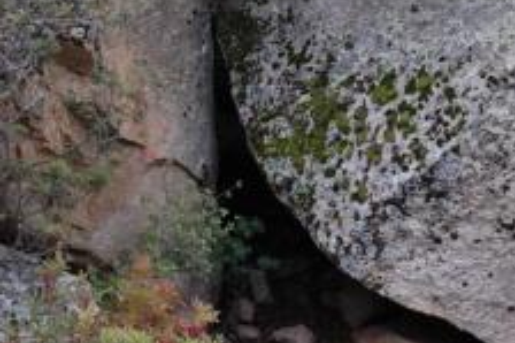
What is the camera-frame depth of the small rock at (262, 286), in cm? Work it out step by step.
Edge pixels: (255, 268), (263, 304)
Actual size across the line of sight ~ 26.8 cm
Apparent size = sqrt((263 - 255)**2 + (304 - 268)**2) = 37 px
Focal length ~ 1170 px
Distance = focal length * actual size / apparent size = 1170 * 26.8 / 37 = 847.5 cm
